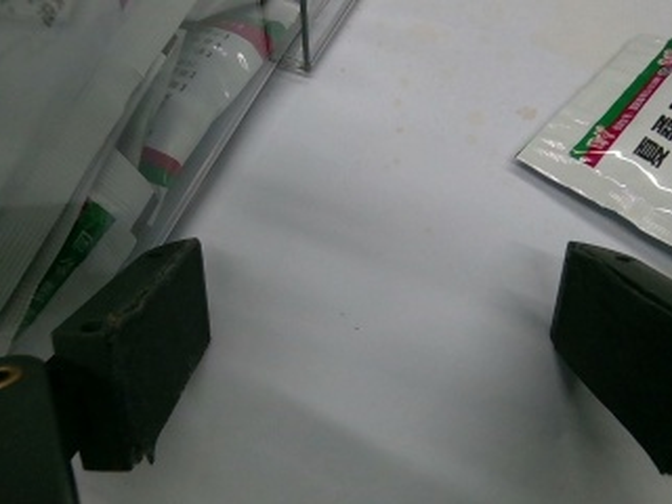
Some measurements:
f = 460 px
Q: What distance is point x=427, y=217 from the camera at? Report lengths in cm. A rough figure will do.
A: 12 centimeters
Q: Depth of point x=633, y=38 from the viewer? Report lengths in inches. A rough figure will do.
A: 6 inches
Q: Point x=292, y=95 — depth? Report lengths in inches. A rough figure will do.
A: 5 inches
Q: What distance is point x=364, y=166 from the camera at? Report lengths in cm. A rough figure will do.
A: 12 centimeters
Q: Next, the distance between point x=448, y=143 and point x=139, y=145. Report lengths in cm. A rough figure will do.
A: 8 centimeters
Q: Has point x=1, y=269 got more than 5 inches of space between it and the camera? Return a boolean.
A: false
